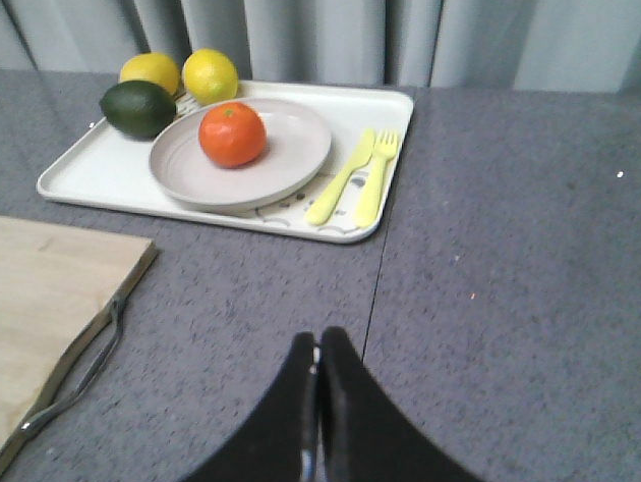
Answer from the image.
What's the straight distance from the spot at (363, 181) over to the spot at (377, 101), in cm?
16.4 cm
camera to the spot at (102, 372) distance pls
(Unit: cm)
37.8 cm
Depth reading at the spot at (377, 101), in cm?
63.0 cm
